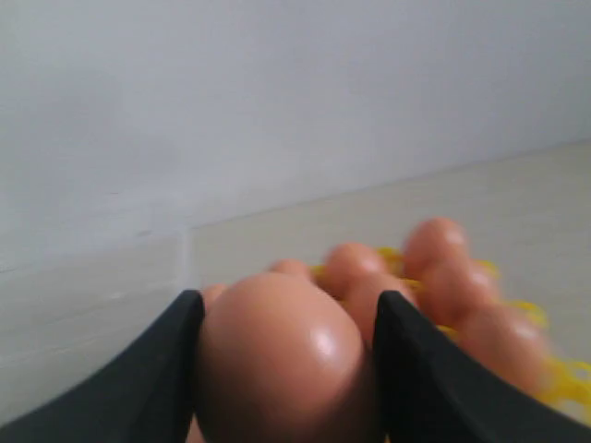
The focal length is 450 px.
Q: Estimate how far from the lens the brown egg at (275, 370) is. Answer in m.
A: 0.087
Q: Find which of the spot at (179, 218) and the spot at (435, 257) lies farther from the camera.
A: spot at (179, 218)
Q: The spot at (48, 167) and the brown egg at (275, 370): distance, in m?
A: 0.481
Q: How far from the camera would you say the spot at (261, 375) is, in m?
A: 0.087
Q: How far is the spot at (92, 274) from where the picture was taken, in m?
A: 0.487
